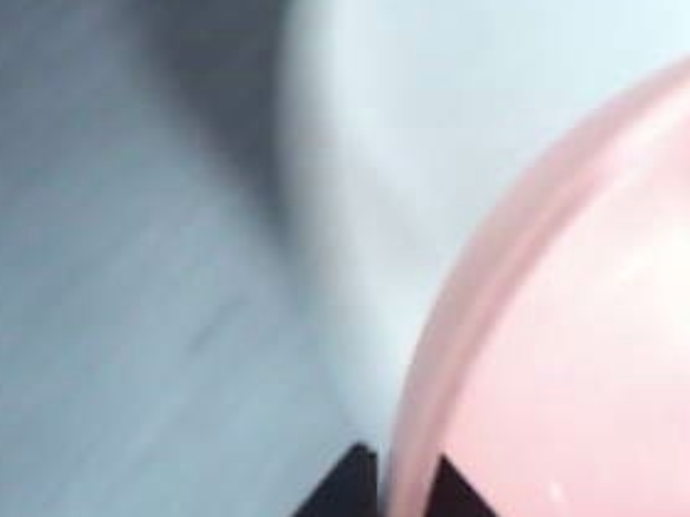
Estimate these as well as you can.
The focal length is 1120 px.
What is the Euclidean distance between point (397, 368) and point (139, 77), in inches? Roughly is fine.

about 3 in

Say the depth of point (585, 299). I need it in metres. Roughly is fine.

about 0.16 m

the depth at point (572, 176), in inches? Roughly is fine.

about 4 in

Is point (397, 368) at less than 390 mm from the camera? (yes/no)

yes

